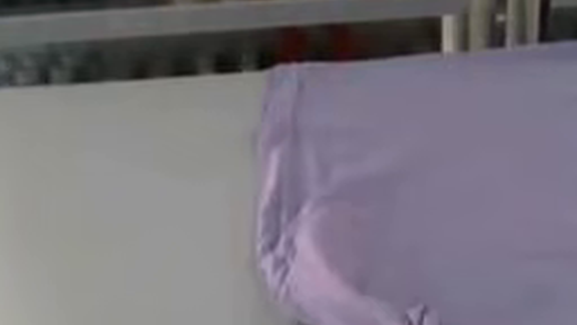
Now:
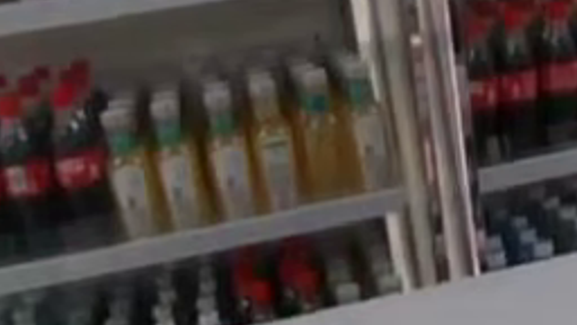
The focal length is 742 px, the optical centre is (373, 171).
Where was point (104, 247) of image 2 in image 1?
[146, 7]
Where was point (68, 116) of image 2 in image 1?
out of view
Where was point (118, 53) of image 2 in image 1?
out of view
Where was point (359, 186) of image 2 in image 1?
out of view
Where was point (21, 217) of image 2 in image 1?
out of view
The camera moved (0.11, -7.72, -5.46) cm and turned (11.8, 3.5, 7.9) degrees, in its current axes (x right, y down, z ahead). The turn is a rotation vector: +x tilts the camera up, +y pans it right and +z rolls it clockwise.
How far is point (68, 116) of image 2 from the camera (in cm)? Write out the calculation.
Match in image 1: out of view, so can't triangulate
Depth by eye ~ 103.5 cm
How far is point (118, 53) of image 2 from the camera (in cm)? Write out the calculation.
Match in image 1: out of view, so can't triangulate
Depth by eye ~ 132.7 cm
